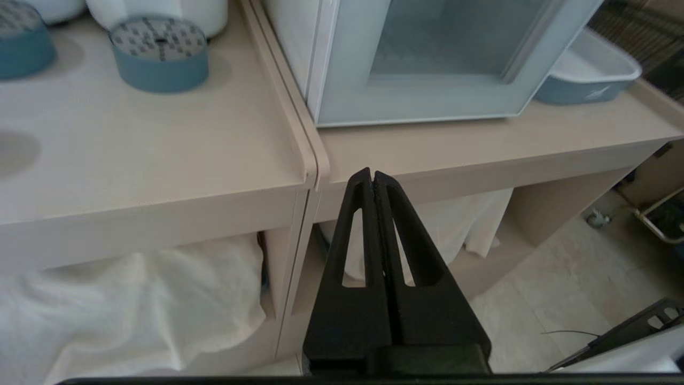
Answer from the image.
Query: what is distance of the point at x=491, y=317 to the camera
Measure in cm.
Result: About 143 centimeters
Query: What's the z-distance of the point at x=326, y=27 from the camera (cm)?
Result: About 38 centimeters
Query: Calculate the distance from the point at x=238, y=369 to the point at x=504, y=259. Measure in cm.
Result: About 85 centimeters
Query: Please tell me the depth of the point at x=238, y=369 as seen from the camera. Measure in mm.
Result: About 980 millimeters
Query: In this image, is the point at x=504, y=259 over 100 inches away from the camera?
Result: Nope
